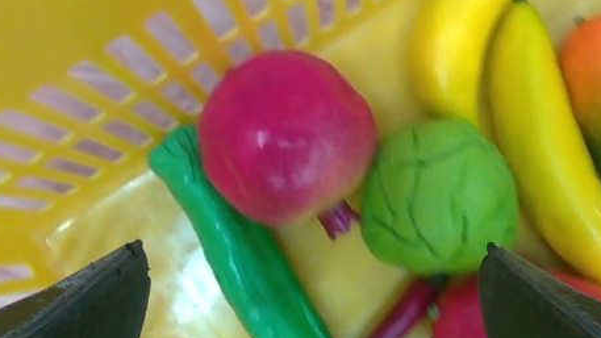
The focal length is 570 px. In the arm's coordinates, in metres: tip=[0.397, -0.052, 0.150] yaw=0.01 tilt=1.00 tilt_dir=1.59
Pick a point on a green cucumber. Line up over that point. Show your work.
Green cucumber: pixel (264, 292)
Spot straight below the gripper: (317, 256)
Gap right in the image ≈ -0.023 m
Gap up in the image ≈ -0.017 m
Image right, in the arm's axes = (cos(yaw), sin(yaw)) = (cos(0.01), sin(0.01)) = (1.000, 0.010)
Image up, in the arm's axes = (-sin(yaw), cos(yaw)) = (-0.010, 1.000)
Move = gap right * image right + gap up * image up = -0.023 * (1.000, 0.010) + (-0.017) * (-0.010, 1.000) = (-0.023, -0.017) m
Goal = tip + move = (0.397, -0.052) + (-0.023, -0.017) = (0.374, -0.069) m
Length of the move = sqrt((-0.023)^2 + (-0.017)^2) = 0.029 m
Already lined up (within 0.02 m)? 0.029 >= 0.02, so no
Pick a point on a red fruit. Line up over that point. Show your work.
Red fruit: pixel (287, 140)
Spot straight below the gripper: (317, 256)
Gap right in the image ≈ -0.012 m
Gap up in the image ≈ 0.043 m
Image right, in the arm's axes = (cos(yaw), sin(yaw)) = (cos(0.01), sin(0.01)) = (1.000, 0.010)
Image up, in the arm's axes = (-sin(yaw), cos(yaw)) = (-0.010, 1.000)
Move = gap right * image right + gap up * image up = -0.012 * (1.000, 0.010) + 0.043 * (-0.010, 1.000) = (-0.012, 0.043) m
Goal = tip + move = (0.397, -0.052) + (-0.012, 0.043) = (0.385, -0.009) m
Length of the move = sqrt((-0.012)^2 + 0.043^2) = 0.045 m
Already lined up (within 0.02 m)? 0.045 >= 0.02, so no
